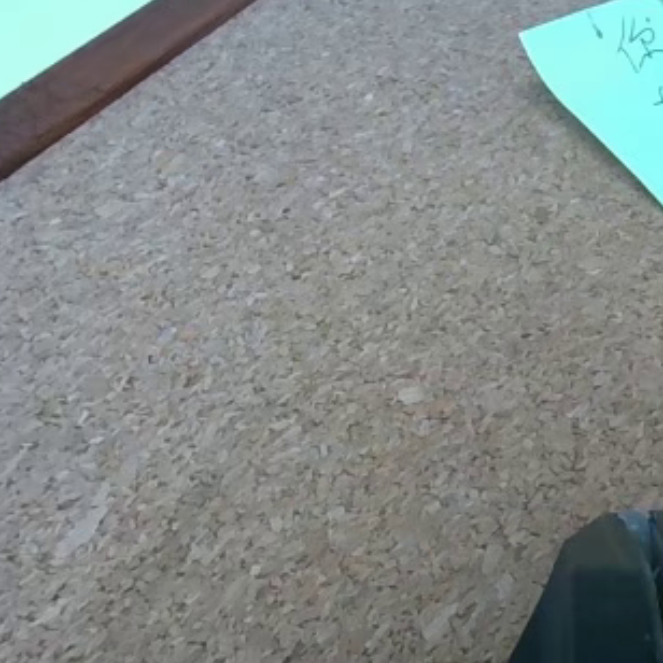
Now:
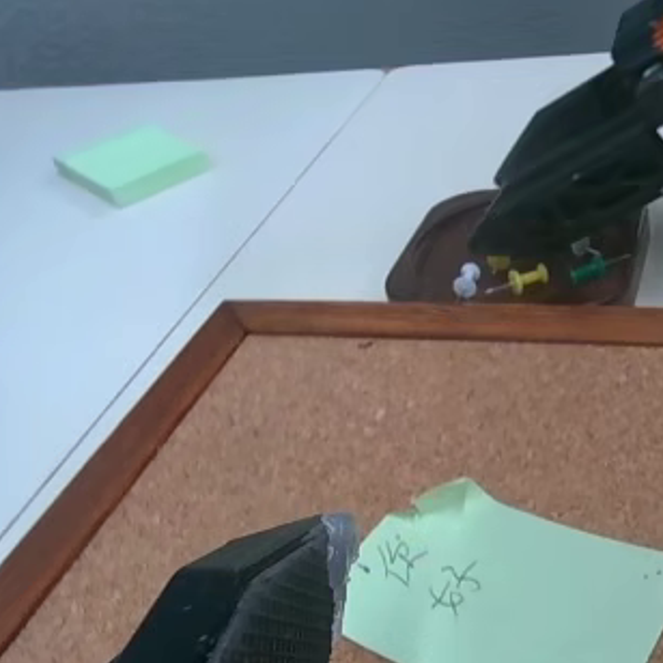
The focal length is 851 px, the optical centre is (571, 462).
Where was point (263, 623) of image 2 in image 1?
on the gripper
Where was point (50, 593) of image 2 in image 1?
[200, 39]
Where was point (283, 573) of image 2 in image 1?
on the gripper
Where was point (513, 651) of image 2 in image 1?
out of view
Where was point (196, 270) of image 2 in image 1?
out of view
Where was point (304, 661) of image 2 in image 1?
on the gripper
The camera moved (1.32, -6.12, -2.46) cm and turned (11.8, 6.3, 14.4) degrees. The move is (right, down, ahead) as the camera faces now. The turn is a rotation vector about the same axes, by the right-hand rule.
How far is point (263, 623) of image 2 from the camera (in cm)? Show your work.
Match in image 1: it moves with the camera, so can't triangulate
Depth: about 7.6 cm
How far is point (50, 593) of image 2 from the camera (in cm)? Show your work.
Match in image 1: (200, 39)
Lens distortion: too large to triangulate
Depth: about 20.6 cm
